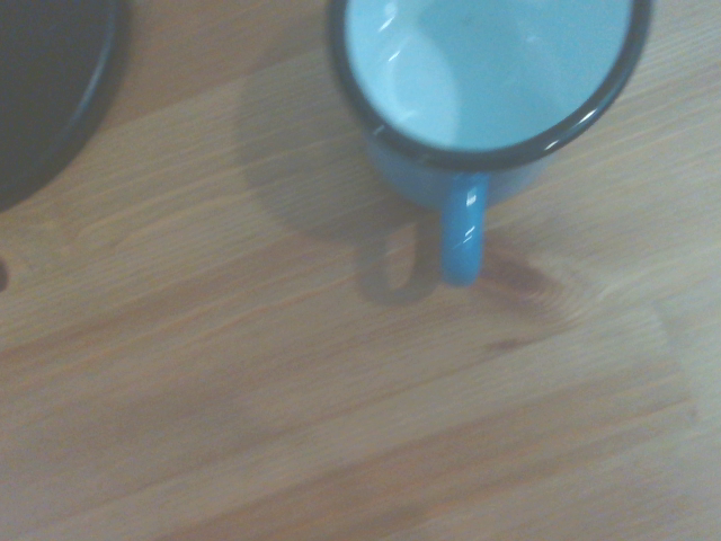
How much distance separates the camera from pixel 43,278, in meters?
Pixel 43,278 sits about 0.278 meters away.

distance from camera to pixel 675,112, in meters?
It's 0.265 meters away.

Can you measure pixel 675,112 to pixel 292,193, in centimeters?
It comes to 15.2 centimeters.

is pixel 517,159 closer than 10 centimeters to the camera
no

